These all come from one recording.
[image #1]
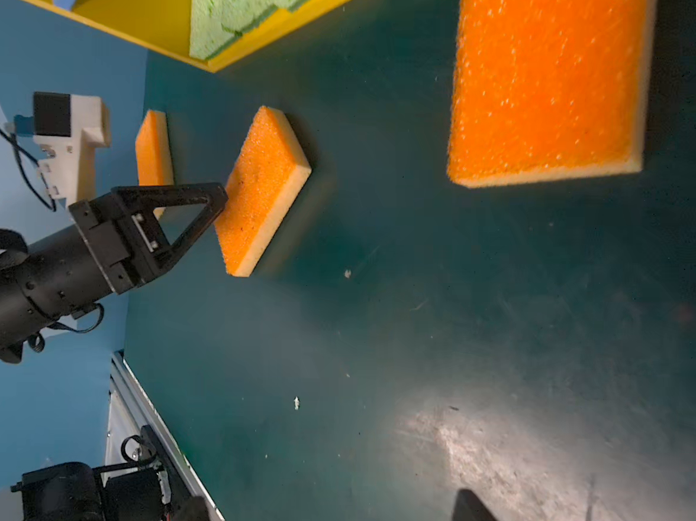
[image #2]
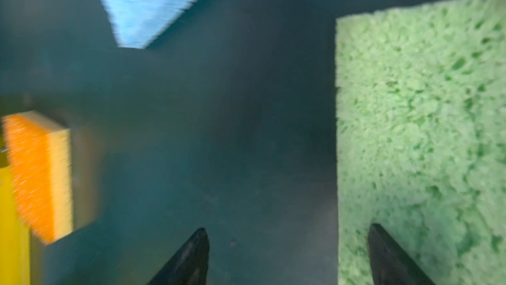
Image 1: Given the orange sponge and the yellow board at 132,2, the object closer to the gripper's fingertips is the orange sponge.
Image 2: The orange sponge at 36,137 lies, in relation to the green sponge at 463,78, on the left side of it in the image.
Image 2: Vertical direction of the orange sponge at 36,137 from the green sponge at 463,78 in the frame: down
